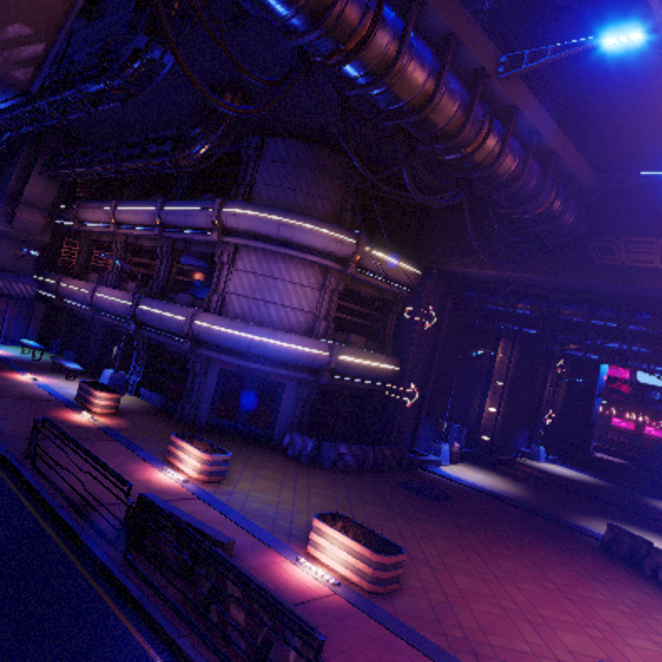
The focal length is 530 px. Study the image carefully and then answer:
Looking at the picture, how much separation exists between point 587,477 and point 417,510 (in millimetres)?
22319

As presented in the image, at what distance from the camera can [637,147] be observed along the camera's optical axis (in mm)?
20152

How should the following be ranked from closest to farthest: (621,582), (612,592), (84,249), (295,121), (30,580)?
(30,580) < (612,592) < (621,582) < (295,121) < (84,249)

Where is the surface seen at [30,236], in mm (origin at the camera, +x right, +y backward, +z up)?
(-17996, -31950, 5692)

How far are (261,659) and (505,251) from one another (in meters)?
18.9

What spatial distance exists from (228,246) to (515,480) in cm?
1852

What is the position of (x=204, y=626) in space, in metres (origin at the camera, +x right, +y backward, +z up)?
(-2.00, -8.55, -4.66)

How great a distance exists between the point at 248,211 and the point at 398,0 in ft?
35.7

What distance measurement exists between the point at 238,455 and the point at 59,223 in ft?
77.9

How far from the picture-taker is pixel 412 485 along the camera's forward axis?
20.7 m

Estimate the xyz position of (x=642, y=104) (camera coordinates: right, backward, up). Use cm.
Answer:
(1200, -2044, 875)

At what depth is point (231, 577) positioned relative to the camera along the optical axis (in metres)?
8.62

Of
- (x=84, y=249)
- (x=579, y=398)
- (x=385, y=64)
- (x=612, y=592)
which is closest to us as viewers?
(x=385, y=64)

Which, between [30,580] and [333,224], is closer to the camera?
[30,580]

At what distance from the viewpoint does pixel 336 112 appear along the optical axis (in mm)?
18819

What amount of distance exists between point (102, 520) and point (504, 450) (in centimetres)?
2927

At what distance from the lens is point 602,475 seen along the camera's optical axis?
37.6 metres

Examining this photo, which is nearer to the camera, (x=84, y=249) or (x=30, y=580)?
(x=30, y=580)

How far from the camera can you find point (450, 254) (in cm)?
2441

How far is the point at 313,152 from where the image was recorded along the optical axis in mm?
21642

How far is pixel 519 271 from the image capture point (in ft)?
72.0

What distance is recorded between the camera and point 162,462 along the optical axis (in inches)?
643
